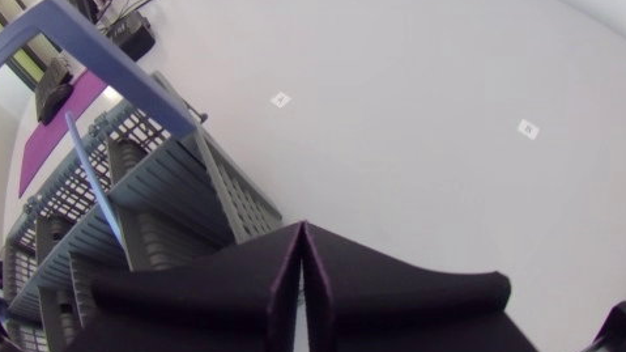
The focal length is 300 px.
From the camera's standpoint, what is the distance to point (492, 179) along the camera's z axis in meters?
0.192

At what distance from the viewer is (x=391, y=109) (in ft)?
0.810

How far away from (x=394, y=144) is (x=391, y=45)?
12.6cm

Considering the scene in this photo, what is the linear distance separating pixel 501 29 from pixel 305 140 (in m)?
0.255

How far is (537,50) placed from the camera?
0.747 feet

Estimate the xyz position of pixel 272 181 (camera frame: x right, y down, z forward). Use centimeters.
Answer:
(-3.4, 0.5, 24.7)

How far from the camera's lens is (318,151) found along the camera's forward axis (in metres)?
0.248

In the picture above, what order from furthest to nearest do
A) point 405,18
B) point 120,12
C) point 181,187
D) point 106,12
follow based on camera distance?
1. point 106,12
2. point 120,12
3. point 405,18
4. point 181,187

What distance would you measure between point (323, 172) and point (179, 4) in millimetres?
580

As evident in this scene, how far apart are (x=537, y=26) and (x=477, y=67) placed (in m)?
0.126

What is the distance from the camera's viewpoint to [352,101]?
26.3 centimetres

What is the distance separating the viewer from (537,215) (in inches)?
6.63

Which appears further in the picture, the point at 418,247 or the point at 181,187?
the point at 418,247

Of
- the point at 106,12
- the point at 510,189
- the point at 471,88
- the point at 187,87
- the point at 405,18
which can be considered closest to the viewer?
the point at 510,189

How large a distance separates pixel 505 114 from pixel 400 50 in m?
0.127

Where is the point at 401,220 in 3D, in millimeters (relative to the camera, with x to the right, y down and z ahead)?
(62, 32, 201)

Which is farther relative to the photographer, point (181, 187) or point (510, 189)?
point (510, 189)

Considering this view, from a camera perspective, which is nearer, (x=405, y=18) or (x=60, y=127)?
(x=405, y=18)

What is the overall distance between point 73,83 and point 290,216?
0.732m

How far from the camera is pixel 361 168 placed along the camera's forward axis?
22.9 cm

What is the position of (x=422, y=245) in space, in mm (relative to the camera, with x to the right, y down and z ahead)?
(74, 48, 188)

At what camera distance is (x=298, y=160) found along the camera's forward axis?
249mm

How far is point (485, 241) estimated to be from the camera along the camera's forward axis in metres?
0.175
